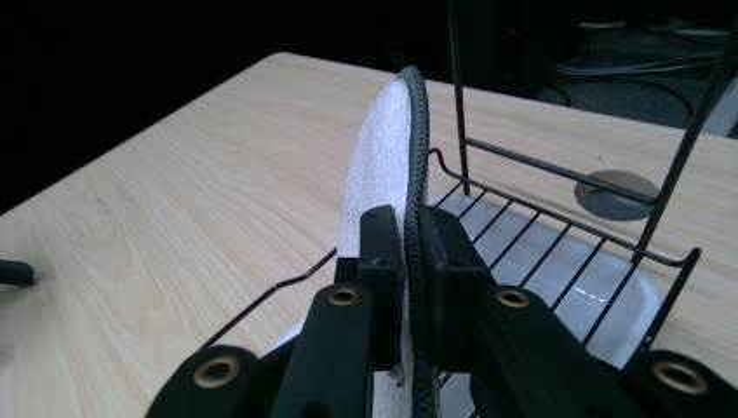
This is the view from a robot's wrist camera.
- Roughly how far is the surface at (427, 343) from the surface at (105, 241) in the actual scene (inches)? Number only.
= 15
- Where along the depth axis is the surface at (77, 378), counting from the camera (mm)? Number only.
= 258
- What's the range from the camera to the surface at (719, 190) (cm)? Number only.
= 23
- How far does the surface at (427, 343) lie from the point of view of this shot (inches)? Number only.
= 3
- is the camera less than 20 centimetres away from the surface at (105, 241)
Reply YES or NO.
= NO
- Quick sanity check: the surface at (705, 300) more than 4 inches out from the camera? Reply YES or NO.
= YES
